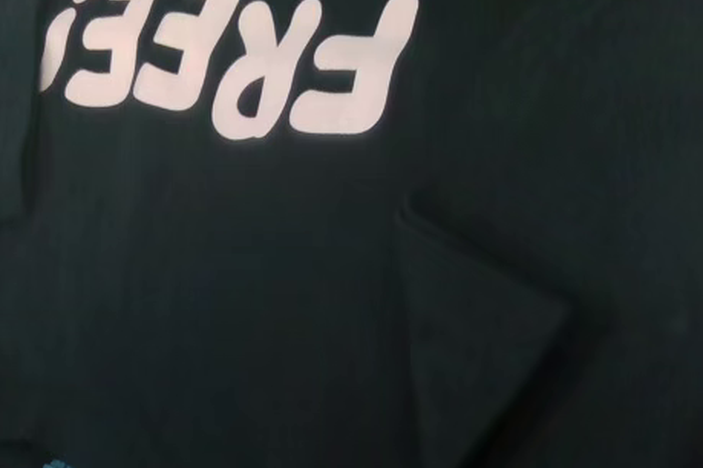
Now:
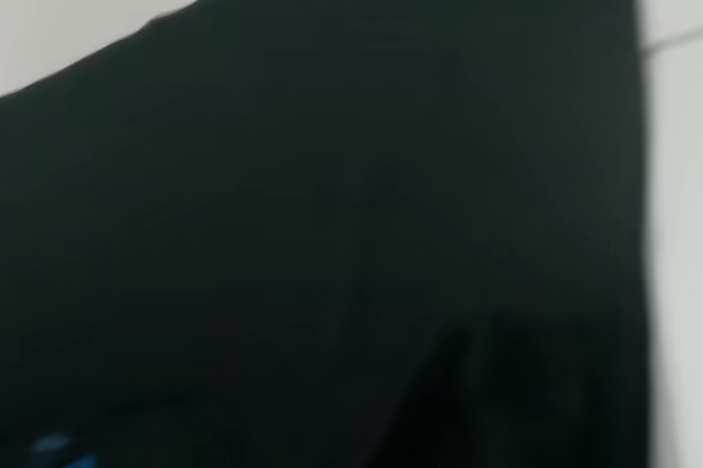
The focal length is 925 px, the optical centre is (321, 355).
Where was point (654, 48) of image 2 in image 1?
out of view
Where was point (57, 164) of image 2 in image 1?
out of view
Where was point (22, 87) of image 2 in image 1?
out of view
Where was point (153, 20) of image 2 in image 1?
out of view
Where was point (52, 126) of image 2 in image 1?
out of view
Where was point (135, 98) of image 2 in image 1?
out of view
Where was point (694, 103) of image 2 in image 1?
out of view
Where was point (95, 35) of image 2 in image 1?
out of view
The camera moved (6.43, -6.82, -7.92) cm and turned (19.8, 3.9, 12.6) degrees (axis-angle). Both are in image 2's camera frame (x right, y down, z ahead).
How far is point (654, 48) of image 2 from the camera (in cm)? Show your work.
In image 1: out of view, so can't triangulate
Estimated depth ≈ 34.1 cm
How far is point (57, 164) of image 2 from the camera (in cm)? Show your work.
In image 1: out of view, so can't triangulate
Estimated depth ≈ 55.5 cm
